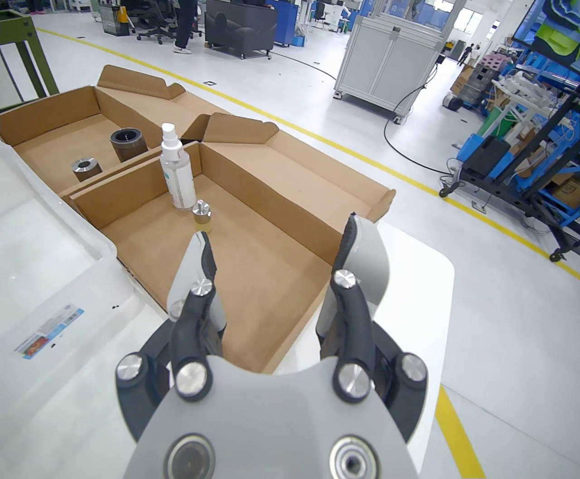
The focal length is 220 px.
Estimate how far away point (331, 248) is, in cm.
33.8
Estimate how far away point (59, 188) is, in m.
0.358
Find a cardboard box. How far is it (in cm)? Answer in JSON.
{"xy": [281, 200], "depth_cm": 35.0}
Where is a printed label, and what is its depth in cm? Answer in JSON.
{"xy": [67, 311], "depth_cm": 19.6}
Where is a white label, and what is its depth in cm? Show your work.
Pixel: (180, 180)
Endpoints: (168, 189), (193, 185)
Size in the image = √((193 - 168)² + (189 - 185)²) = 25 px
Physical size ≈ 3.8 cm
Depth = focal length · physical size / size in the image = 220 · 3.8 / 25 = 33.4 cm
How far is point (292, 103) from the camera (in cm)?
232.5
